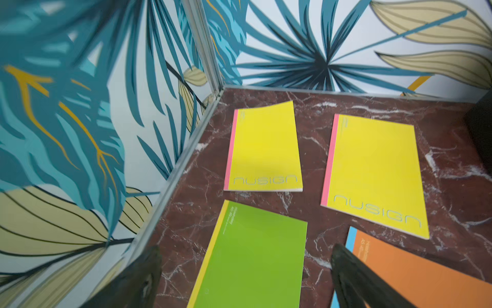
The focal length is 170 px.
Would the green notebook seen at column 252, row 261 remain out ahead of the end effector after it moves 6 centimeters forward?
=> Yes.
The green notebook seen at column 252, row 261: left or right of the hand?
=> right
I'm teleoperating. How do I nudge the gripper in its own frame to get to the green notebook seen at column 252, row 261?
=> 1.2 centimeters right, 17.0 centimeters down, 10.4 centimeters forward.
